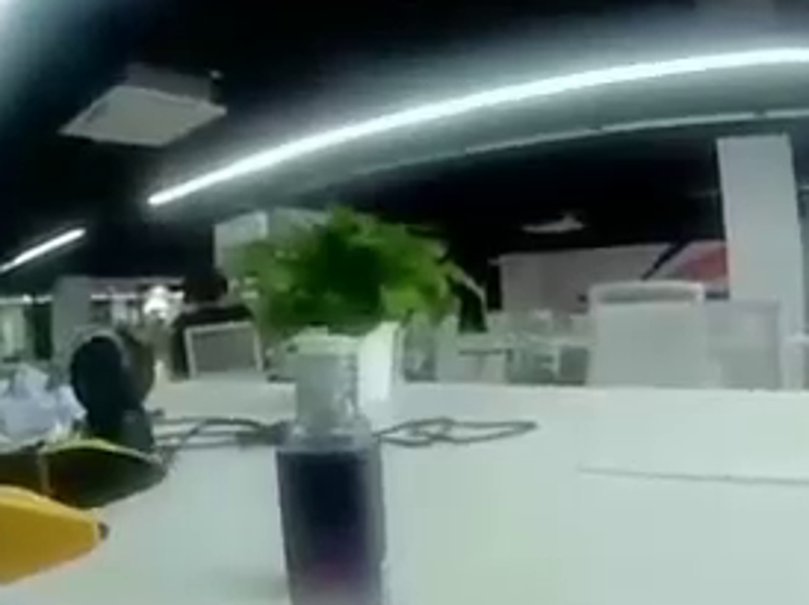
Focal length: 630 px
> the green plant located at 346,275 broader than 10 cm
Yes.
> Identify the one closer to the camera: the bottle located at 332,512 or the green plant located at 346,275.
The bottle.
